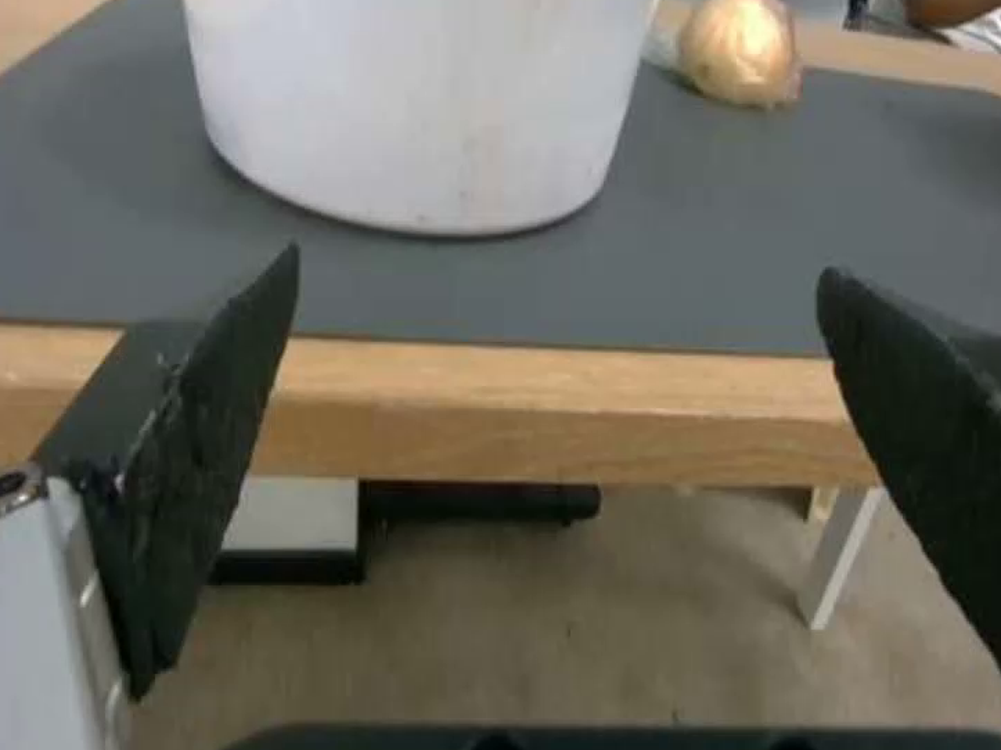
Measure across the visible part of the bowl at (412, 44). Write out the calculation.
True size: about 18.2 cm
Edges: (183, 5), (634, 82)
Size in pixels = sqrt((634 - 183)^2 + (82 - 5)^2) = 458 px
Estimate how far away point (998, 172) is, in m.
0.480
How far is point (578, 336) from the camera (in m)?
0.246
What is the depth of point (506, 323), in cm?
24.5
